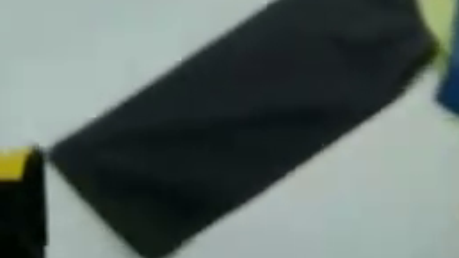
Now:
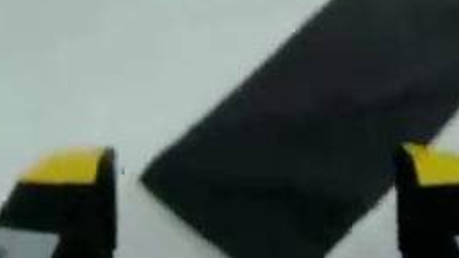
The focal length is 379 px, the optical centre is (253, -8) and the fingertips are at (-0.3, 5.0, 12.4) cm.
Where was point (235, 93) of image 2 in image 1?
[138, 102]
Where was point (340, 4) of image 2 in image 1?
[246, 33]
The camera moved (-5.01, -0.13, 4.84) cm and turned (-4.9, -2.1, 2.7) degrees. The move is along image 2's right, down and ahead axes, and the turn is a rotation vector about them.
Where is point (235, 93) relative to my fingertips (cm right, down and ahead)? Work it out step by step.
Same point in image 1: (138, 102)
Lens distortion: too large to triangulate
Depth ≈ 18.3 cm
Right of the camera = (x - centre x) · depth / focal length = (235 - 253) · 18.3 / 379 = -0.9 cm
Down from the camera = (y - centre y) · depth / focal length = (93 - (-8)) · 18.3 / 379 = 4.9 cm
Offset = (right, down, depth) - fingertips = (-0.9, 4.9, 18.3) - (-0.3, 5.0, 12.4) = (-0.6, -0.1, 5.9) cm
Would the fingertips close on that exact spot? no
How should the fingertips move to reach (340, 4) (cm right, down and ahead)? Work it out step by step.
Same point in image 1: (246, 33)
Lens distortion: small
With the camera's turn undone = (246, 33) rotated by (4.9, 2.1, -2.7) degrees = (261, 0)
Parallax in x = 261 - 340 = -79 px
Pixels from centre = 261 - 253 = 8 px
Depth = (focal length · move right - pixels from centre · move ahead) / parallax = (379 · (-5.01) - 8 · 4.84) / (-79) = (-1898.79 - 38.72) / (-79) = -1937.51 / (-79) = 24.5 cm
Right of the camera ≈ 5.8 cm
Down from the camera ≈ 0.8 cm
Offset = (right, down, depth) - fingertips = (5.8, 0.8, 24.5) - (-0.3, 5.0, 12.4) = (6.1, -4.2, 12.1) cm
Would the fingertips close on that exact spot? no
